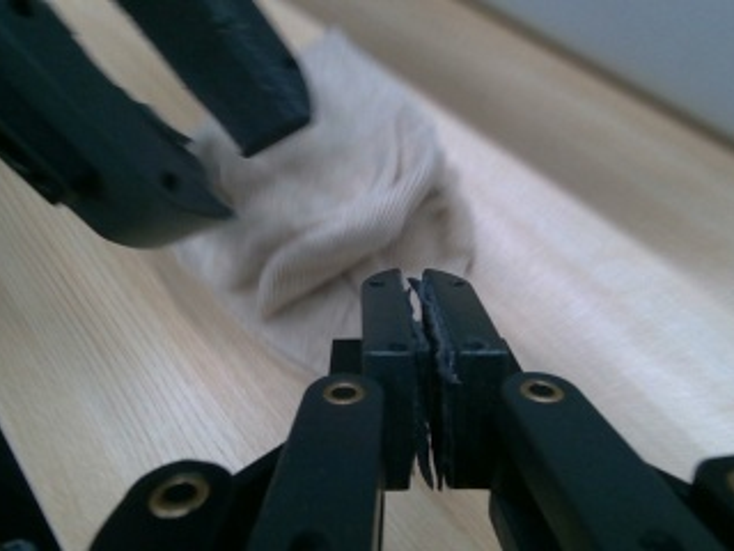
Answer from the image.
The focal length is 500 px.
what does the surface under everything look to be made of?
light wood or wood-look laminate
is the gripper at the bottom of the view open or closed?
its jaws are closed, or very nearly so.
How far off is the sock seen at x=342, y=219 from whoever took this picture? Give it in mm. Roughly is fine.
104mm
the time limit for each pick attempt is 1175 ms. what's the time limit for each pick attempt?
it's 1175 ms per pick attempt.
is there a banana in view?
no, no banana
